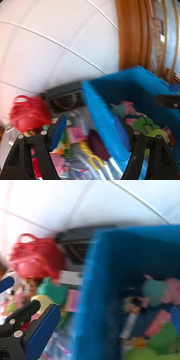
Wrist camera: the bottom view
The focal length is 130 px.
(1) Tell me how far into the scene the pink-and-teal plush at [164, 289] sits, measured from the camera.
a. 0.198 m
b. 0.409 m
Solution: b
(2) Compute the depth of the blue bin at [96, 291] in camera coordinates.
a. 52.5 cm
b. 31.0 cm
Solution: b
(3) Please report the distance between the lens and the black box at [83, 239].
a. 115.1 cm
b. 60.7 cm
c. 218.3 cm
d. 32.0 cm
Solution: b
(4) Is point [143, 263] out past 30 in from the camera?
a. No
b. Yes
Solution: a
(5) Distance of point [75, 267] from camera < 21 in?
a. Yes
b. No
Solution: b
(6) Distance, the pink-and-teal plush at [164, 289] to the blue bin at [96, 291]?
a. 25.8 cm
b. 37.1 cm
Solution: a
